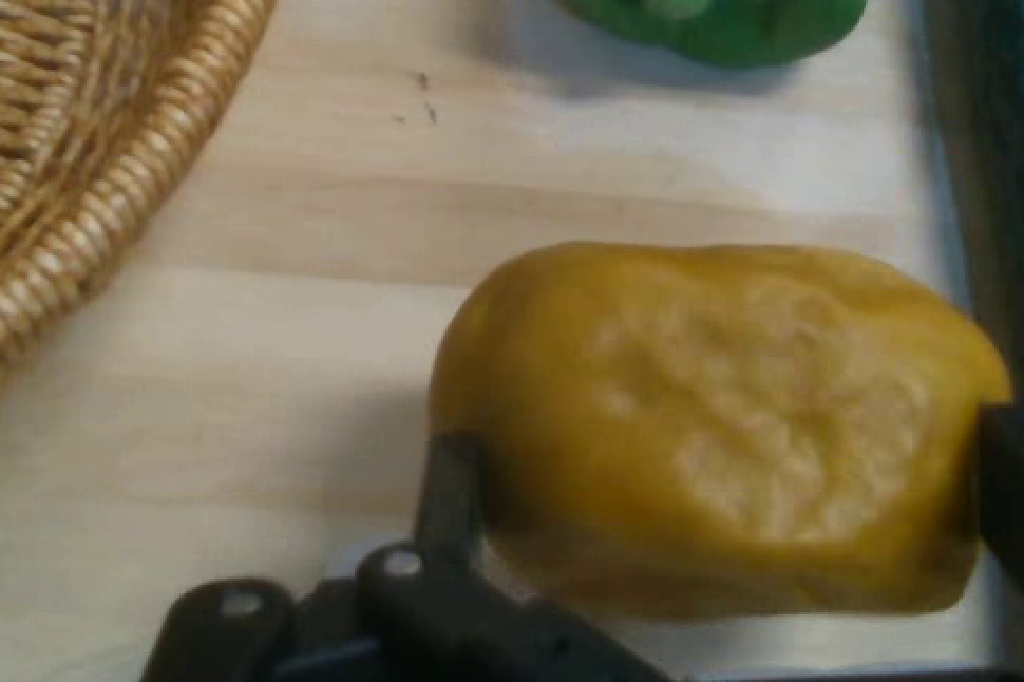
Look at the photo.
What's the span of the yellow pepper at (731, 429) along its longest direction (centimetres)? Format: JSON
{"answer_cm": 7.4}
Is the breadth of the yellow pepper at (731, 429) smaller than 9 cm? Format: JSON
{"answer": true}
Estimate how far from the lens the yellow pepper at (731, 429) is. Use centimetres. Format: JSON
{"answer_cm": 16.5}
